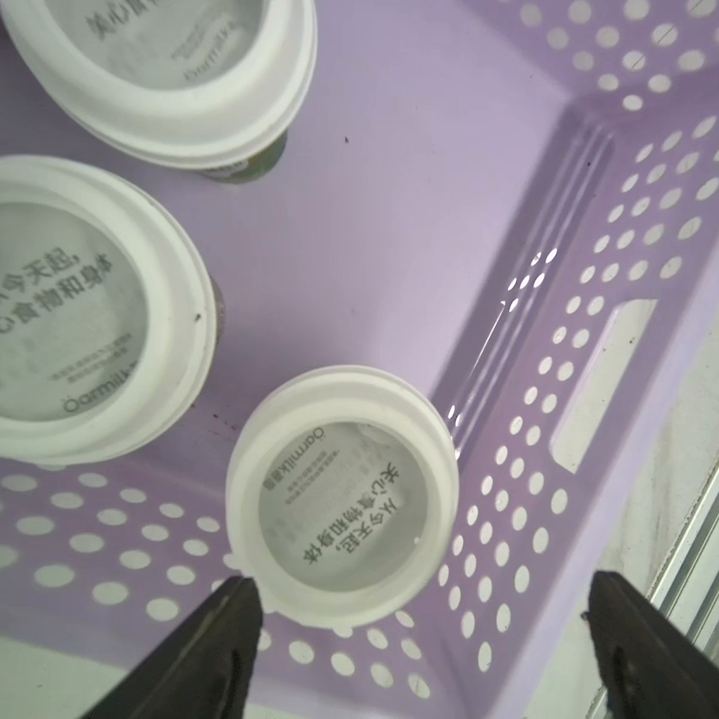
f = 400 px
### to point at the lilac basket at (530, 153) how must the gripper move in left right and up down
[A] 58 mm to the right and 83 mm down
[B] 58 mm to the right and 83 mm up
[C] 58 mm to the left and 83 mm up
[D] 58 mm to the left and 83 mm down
B

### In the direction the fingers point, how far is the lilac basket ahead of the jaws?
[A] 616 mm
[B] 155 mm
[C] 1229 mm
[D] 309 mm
B

